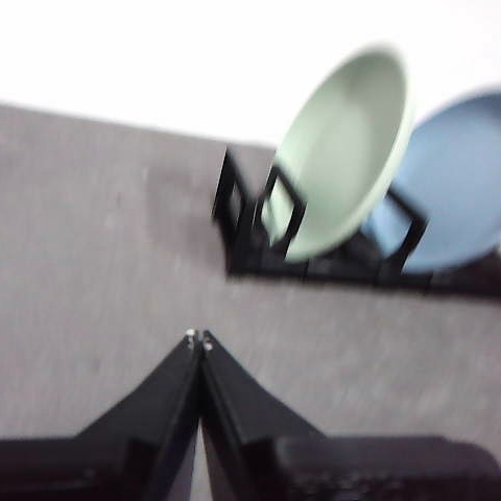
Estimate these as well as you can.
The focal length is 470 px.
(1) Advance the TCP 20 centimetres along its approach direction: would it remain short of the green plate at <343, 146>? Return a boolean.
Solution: True
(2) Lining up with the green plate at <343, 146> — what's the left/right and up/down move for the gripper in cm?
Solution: right 14.2, up 0.5
